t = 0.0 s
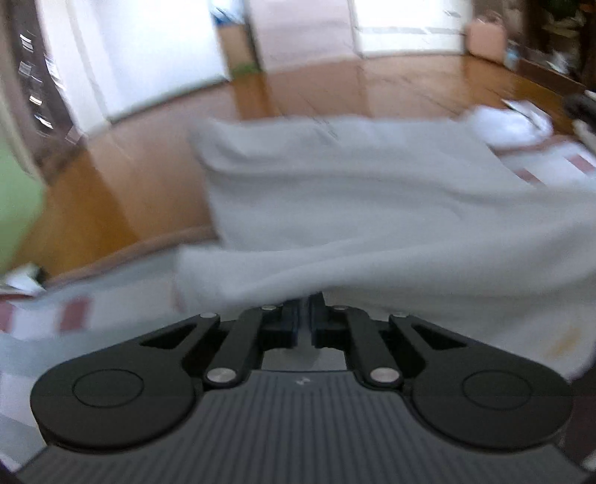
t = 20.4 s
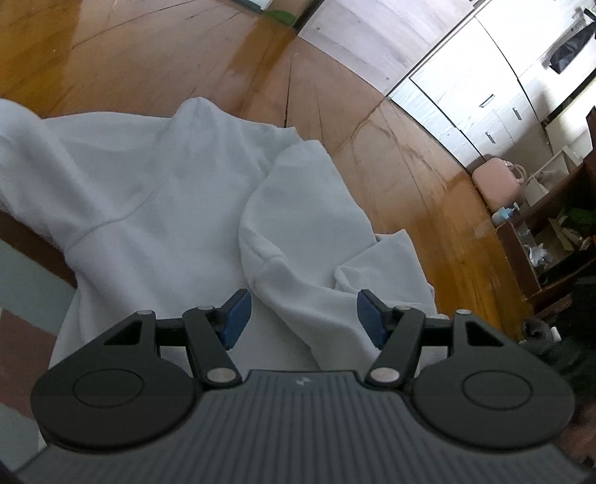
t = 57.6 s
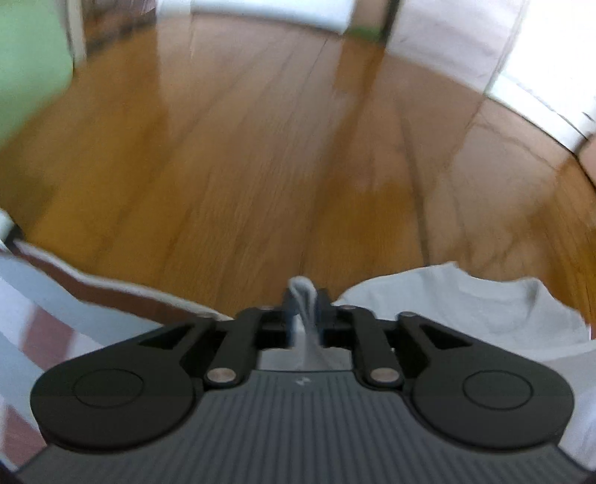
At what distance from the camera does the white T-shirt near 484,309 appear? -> 23.7 cm
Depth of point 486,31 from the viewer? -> 62.5 cm
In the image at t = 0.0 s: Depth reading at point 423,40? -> 104.7 cm
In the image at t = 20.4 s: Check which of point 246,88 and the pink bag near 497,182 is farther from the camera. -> the pink bag near 497,182
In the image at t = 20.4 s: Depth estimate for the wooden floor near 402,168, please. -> 57.9 cm
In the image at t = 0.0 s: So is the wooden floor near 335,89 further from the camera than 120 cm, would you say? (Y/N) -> N
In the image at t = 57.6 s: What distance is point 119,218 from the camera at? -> 24.4 cm
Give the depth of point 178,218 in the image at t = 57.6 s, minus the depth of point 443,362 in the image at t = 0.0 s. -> 19.4 cm
